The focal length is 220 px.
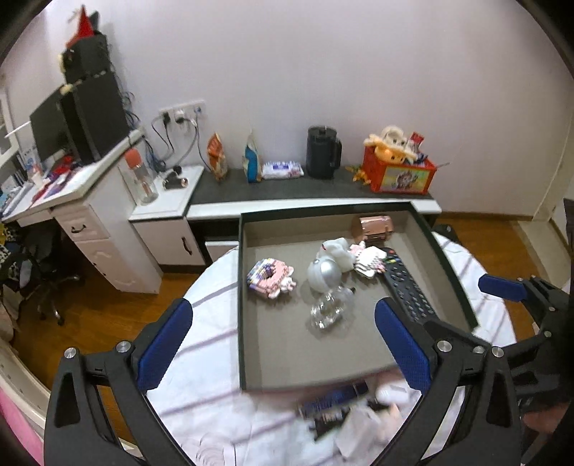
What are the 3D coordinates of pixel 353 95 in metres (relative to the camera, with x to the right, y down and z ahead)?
(0.329, -0.651, 0.834)

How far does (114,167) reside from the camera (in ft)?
2.345

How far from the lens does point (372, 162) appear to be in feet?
3.032

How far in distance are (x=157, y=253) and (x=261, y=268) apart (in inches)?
38.28

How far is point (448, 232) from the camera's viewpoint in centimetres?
128.3

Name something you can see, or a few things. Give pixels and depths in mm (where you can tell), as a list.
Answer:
- tray (247,322)
- block toy (367,258): 280 mm

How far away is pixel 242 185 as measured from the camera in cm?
99.9

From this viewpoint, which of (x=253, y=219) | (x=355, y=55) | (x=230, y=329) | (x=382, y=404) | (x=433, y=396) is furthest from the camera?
(x=355, y=55)

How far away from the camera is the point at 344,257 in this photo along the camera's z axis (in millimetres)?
271

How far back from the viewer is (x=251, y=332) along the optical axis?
243 mm

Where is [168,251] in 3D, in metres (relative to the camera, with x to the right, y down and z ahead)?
(-0.569, 0.076, 1.010)

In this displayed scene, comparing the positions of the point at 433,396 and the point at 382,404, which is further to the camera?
the point at 382,404

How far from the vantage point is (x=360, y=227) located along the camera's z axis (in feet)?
1.034

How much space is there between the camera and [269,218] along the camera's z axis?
1.058 ft

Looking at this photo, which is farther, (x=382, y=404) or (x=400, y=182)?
(x=400, y=182)

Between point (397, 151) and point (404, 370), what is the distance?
2.977 ft

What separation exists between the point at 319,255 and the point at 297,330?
0.100m

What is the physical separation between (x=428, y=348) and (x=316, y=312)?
19.0 cm
